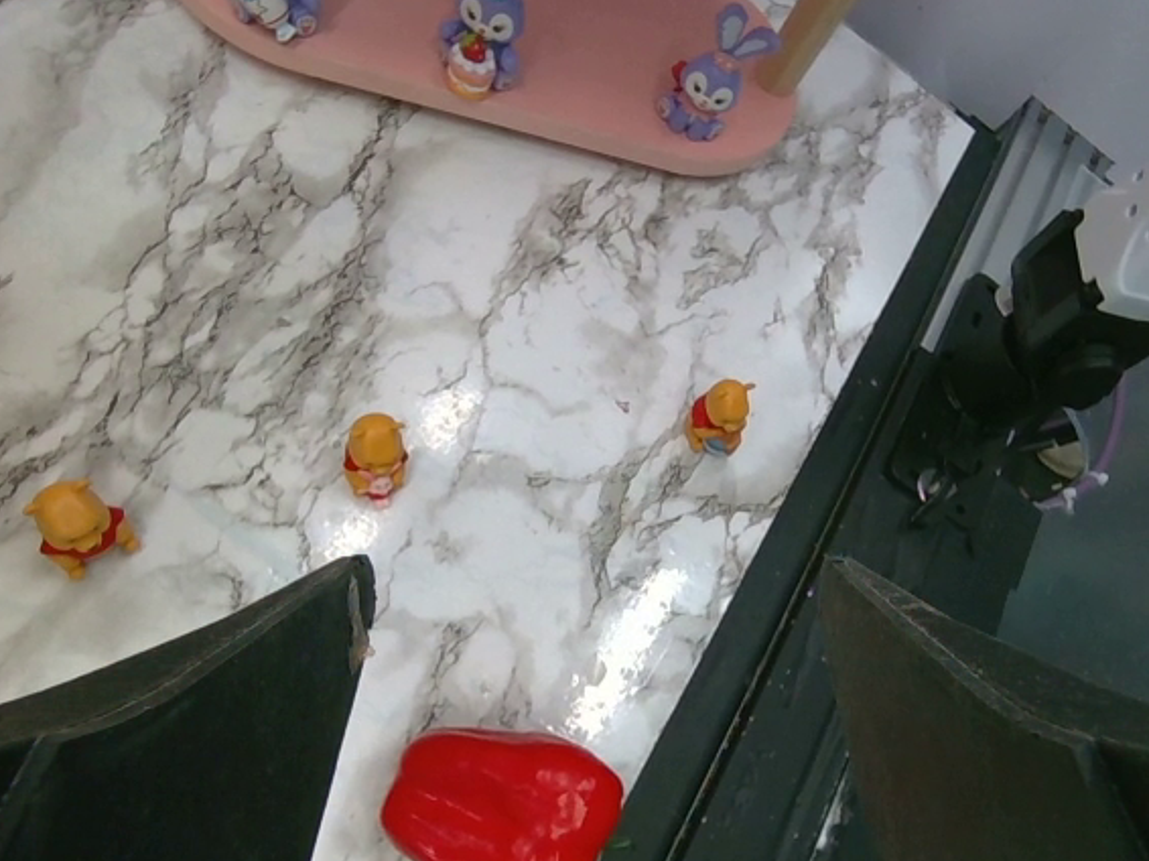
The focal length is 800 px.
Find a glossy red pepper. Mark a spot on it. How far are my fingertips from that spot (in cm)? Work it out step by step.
Where the fingertips would meet: at (592, 575), depth ≈ 14.9 cm
Glossy red pepper: at (506, 815), depth ≈ 30.5 cm
Forward = object depth - fingertip depth = 30.5 - 14.9 = 15.6 cm
Right of the fingertips ≈ -4.0 cm
Down from the fingertips ≈ 11.2 cm
Distance = √(forward² + right² + down²) = √(15.6² + (-4.0)² + 11.2²) = 19.6 cm
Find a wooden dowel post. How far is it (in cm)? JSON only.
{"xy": [794, 53], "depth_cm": 52.3}
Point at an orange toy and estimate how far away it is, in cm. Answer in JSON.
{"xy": [82, 526], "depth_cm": 30.4}
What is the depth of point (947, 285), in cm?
57.9
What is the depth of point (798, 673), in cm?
43.6
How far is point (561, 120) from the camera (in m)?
0.47
